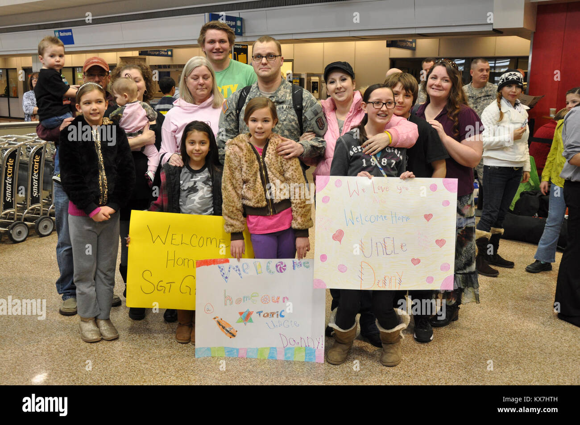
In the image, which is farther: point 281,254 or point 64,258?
point 64,258

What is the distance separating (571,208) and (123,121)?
3164mm

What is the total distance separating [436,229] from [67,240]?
2540 millimetres

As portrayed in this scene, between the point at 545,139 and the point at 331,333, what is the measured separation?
440cm

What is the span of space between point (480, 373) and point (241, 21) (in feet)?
33.0

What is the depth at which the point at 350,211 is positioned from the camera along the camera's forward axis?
2723 millimetres

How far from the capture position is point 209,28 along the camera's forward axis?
11.0 feet

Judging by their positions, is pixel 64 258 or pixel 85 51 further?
pixel 85 51

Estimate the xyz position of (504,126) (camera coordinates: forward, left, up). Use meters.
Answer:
(4.86, -2.07, 0.83)

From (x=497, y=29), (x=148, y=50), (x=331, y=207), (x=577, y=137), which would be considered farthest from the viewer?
(x=148, y=50)

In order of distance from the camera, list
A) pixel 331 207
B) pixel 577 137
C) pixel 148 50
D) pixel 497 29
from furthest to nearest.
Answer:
pixel 148 50 > pixel 497 29 > pixel 577 137 > pixel 331 207

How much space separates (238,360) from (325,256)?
0.86 meters

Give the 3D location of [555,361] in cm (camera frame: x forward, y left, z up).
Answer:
(308, -162, -91)

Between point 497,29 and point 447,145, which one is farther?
point 497,29

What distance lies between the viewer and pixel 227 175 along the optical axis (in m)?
2.92

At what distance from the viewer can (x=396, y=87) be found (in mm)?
2992

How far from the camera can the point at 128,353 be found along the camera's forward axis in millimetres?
3078

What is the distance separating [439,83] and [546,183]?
7.80 ft

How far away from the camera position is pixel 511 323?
3.66 meters

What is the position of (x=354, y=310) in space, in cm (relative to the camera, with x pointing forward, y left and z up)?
(289, -37, -56)

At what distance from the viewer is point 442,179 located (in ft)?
8.93

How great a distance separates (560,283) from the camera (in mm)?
3668

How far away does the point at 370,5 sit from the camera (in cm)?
920
